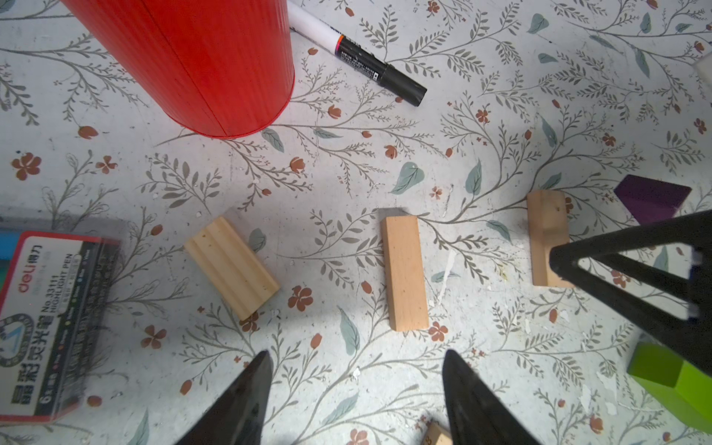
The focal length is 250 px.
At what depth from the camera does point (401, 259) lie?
0.594 feet

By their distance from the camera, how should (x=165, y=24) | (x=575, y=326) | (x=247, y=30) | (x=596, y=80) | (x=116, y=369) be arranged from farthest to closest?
1. (x=596, y=80)
2. (x=575, y=326)
3. (x=116, y=369)
4. (x=247, y=30)
5. (x=165, y=24)

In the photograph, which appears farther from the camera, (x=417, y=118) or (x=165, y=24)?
(x=417, y=118)

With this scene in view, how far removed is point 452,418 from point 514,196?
0.632 feet

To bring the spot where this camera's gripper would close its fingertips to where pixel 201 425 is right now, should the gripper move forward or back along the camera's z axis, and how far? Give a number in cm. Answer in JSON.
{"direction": "back", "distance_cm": 3.2}

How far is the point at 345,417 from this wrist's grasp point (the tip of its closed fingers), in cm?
10.4

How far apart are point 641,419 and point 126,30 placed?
0.410 m

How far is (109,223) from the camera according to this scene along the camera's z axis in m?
0.167

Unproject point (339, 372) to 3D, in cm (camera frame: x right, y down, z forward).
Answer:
(-1.2, 9.6, 17.3)

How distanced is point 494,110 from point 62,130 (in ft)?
1.115

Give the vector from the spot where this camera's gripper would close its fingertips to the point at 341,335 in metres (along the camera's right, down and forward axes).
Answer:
(-0.010, 0.024, 0.083)

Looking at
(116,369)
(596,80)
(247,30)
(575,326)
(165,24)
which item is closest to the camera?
(165,24)

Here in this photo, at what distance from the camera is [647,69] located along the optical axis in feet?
0.911

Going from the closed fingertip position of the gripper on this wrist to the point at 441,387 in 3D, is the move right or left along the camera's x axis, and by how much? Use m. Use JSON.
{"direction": "right", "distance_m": 0.062}

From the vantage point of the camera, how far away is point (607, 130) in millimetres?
252

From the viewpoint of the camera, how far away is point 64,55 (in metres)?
0.182

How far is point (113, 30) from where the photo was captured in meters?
0.108

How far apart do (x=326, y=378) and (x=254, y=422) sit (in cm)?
10.0

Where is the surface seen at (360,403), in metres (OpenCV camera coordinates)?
(0.003, 0.116, 0.171)

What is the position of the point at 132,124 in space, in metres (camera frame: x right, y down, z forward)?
(-0.162, -0.066, 0.181)

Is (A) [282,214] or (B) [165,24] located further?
(A) [282,214]

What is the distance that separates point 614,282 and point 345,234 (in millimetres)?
243

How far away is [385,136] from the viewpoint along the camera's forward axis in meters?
0.212

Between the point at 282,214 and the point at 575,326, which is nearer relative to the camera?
the point at 282,214

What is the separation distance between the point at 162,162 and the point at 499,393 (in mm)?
294

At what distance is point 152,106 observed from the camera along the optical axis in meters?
0.185

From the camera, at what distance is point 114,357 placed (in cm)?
15.4
